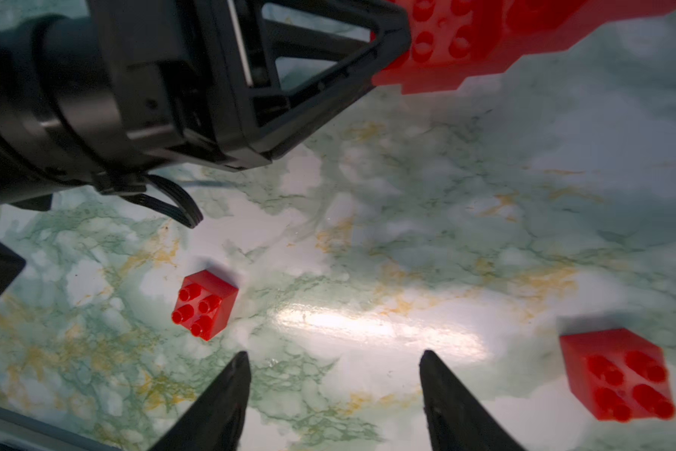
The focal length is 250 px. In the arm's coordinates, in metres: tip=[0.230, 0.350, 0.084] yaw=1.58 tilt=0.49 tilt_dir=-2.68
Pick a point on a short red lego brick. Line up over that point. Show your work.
Short red lego brick: pixel (617, 371)
Spot straight below the gripper: (351, 302)
Offset right in the picture ≈ 0.129 m
Offset up in the picture ≈ -0.015 m
Picture right, in the arm's axes = (cos(yaw), sin(yaw)) = (cos(1.58), sin(1.58)) = (-0.009, 1.000)
Picture up, in the arm's axes = (-sin(yaw), cos(yaw)) = (-1.000, -0.009)
Move = offset right × picture right + offset up × picture up = 0.129 × (-0.009, 1.000) + (-0.015) × (-1.000, -0.009) = (0.014, 0.129) m
New position = tip + move = (0.230, 0.350) + (0.014, 0.129) = (0.244, 0.479) m
Distance to move = √(0.014² + 0.129²) = 0.130 m
Already lined up (within 0.02 m)? 0.130 ≥ 0.02, so no
